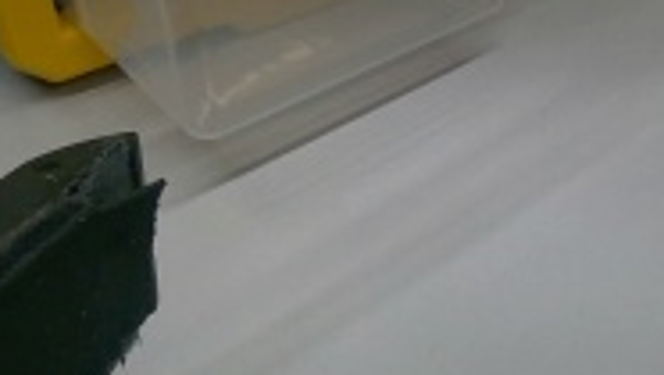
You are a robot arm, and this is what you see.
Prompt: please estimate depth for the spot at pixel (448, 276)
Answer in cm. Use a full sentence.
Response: The spot at pixel (448, 276) lies at roughly 19.6 cm from the camera.

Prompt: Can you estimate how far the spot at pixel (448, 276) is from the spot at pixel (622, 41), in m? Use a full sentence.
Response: Going straight from the spot at pixel (622, 41) to the spot at pixel (448, 276) covers 0.134 m.

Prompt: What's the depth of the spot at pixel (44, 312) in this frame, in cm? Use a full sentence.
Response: The camera is separated from the spot at pixel (44, 312) by 7.3 cm.

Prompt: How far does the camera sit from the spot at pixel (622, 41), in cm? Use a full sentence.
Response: Along the camera's viewing axis, the spot at pixel (622, 41) is 27.3 cm out.

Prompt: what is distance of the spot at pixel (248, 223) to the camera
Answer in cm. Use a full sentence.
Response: The spot at pixel (248, 223) appears at a camera distance of 21.7 cm.

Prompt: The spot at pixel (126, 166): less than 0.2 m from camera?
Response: yes

